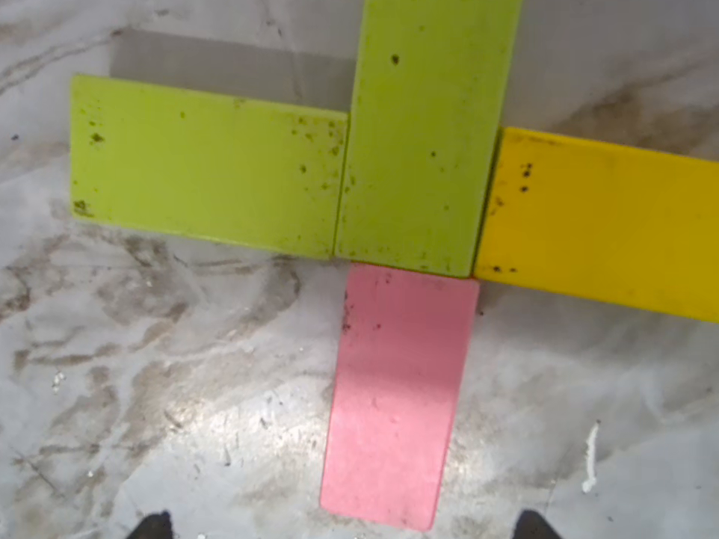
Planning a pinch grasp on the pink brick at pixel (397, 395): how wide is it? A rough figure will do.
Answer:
3 centimetres
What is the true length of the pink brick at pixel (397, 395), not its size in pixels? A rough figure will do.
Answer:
6 centimetres
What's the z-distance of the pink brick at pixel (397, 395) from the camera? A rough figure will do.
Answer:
11 centimetres
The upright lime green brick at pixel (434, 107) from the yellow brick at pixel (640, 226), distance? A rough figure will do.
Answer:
5 centimetres
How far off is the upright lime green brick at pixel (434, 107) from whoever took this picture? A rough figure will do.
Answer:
10 centimetres
